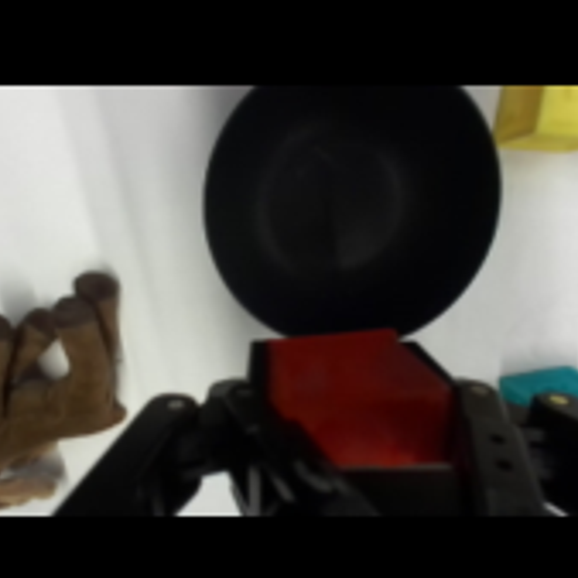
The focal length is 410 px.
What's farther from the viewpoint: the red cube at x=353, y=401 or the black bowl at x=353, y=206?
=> The black bowl.
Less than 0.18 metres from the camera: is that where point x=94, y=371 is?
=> Nope.
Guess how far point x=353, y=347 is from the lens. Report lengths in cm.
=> Around 14.0 centimetres.
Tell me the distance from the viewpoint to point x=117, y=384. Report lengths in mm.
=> Around 336 millimetres.
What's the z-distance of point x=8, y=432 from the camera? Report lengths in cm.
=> Around 27.8 centimetres.
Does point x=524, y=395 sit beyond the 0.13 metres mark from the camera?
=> Yep.
